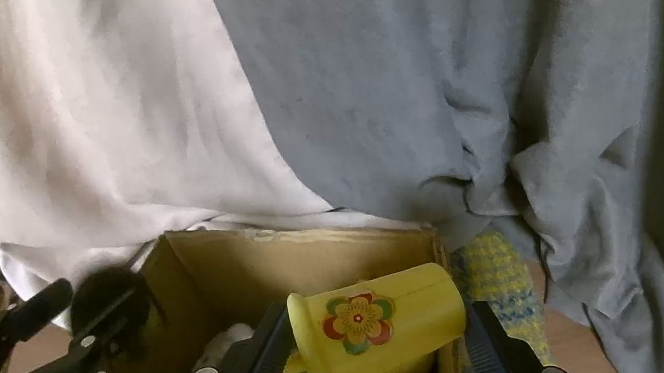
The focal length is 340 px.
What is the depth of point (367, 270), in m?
0.257
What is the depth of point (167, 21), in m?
0.232
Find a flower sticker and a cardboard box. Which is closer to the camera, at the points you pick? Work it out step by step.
Flower sticker: at (359, 320), depth ≈ 10.4 cm
Cardboard box: at (210, 280), depth ≈ 28.6 cm
Comparison: 10.4 < 28.6
Closer: flower sticker
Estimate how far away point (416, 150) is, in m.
0.264
